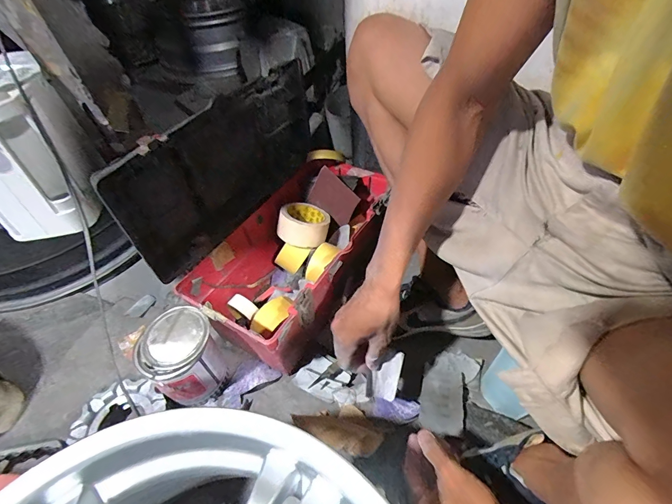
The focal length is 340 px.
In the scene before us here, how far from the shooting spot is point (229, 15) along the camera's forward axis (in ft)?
3.211

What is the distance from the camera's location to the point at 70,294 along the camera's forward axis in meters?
0.715

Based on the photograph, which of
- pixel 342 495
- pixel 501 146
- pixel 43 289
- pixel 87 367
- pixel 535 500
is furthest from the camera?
pixel 43 289

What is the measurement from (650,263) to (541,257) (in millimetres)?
91

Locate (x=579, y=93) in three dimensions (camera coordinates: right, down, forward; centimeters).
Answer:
(16.9, -11.0, 23.9)

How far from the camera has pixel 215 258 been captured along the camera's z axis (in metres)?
0.587

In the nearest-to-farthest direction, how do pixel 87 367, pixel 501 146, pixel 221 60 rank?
pixel 501 146 < pixel 87 367 < pixel 221 60

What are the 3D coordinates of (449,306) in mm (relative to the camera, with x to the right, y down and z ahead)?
(183, 88, 555)

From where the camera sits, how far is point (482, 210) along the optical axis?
429mm

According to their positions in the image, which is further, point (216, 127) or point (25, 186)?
point (216, 127)

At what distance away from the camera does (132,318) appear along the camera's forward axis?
0.669 m

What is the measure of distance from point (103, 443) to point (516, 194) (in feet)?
1.617

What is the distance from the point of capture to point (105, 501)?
335mm

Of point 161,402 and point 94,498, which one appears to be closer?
point 94,498

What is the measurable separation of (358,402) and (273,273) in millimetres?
306

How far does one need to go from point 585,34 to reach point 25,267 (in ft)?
2.938

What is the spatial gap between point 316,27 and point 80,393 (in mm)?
1074

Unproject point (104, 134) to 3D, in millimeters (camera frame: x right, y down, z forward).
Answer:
(-286, -145, 424)

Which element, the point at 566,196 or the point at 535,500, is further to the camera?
the point at 535,500

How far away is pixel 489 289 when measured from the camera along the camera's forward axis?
420 millimetres

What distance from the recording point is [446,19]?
18.21 inches

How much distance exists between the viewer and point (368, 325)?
17.28 inches

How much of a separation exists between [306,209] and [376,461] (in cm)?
45.6
